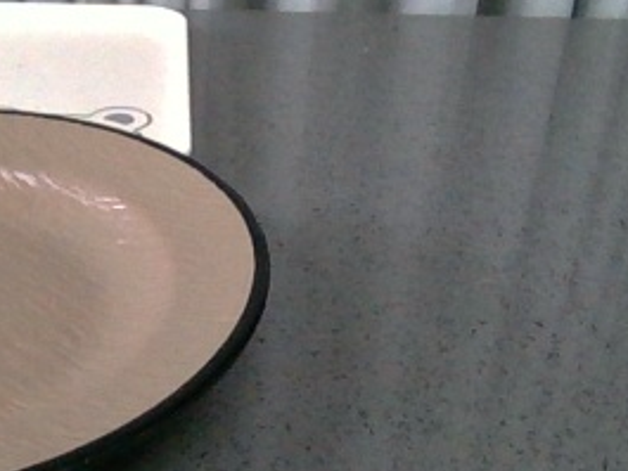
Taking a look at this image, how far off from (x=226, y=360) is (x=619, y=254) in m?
0.234

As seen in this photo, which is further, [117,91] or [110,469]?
[117,91]

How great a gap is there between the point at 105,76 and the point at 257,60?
0.108 metres

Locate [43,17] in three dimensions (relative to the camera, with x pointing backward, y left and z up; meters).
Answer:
(-0.624, 0.183, 0.148)

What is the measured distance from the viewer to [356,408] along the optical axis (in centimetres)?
31.2

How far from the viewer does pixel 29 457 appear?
8.47 inches

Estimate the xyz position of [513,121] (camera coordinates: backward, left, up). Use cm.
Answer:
(-55.3, -11.0, 6.4)

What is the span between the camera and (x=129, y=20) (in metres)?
0.633

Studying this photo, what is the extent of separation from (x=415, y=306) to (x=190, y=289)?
0.112m

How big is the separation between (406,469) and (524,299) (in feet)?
0.387

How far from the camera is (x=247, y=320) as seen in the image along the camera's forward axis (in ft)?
0.867

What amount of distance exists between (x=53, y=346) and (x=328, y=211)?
0.585 ft

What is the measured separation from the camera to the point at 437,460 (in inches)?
11.57

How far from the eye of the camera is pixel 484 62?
64.6 cm

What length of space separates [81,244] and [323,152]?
0.189 metres

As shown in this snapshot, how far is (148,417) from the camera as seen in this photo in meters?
0.228

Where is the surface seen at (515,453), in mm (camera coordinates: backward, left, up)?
(-301, -61, -68)

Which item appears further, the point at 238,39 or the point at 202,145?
the point at 238,39

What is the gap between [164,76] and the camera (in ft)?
1.843

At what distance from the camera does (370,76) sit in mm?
608

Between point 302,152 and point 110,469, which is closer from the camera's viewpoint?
point 110,469

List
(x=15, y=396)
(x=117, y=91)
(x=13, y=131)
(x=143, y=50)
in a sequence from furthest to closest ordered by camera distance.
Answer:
(x=143, y=50) > (x=117, y=91) > (x=13, y=131) > (x=15, y=396)

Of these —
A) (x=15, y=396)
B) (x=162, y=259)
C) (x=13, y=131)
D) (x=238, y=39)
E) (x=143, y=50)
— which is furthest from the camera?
(x=238, y=39)
